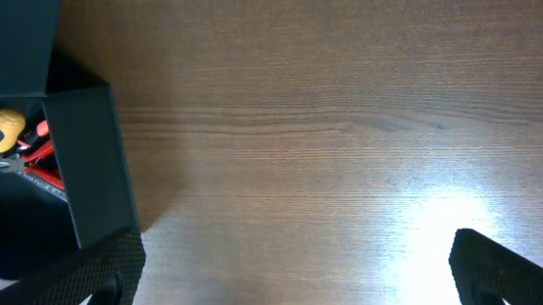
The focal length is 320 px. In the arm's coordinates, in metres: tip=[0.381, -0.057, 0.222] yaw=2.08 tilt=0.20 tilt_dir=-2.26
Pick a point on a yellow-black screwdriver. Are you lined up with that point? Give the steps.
Yellow-black screwdriver: pixel (6, 123)
Going straight down, the gripper lands at: (314, 105)
Offset right in the picture ~ -0.315 m
Offset up in the picture ~ -0.018 m
Picture right, in the arm's axes = (cos(yaw), sin(yaw)) = (cos(2.08), sin(2.08)) = (-0.487, 0.873)
Picture up, in the arm's axes = (-sin(yaw), cos(yaw)) = (-0.873, -0.487)
Move = offset right * picture right + offset up * picture up = -0.315 * (-0.487, 0.873) + (-0.018) * (-0.873, -0.487) = (0.169, -0.266) m
New position = tip + move = (0.381, -0.057) + (0.169, -0.266) = (0.550, -0.323) m
Distance to move = sqrt(0.169**2 + (-0.266)**2) = 0.315 m
Lined up (within 0.02 m)? 0.315 >= 0.02, so no
